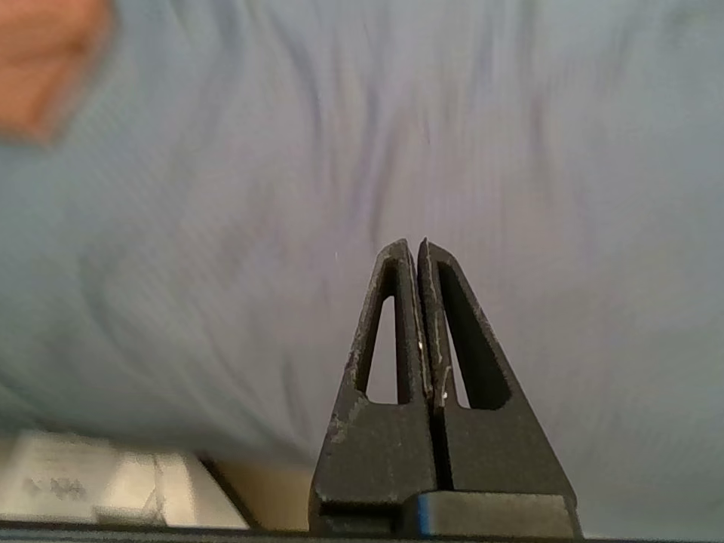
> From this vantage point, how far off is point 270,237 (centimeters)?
28 centimeters.
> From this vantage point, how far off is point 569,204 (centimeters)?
28 centimeters.
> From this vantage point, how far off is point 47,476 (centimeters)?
53 centimeters.
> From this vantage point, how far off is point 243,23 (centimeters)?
37 centimeters.
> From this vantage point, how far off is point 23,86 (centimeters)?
33 centimeters.
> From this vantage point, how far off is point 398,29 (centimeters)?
37 centimeters.
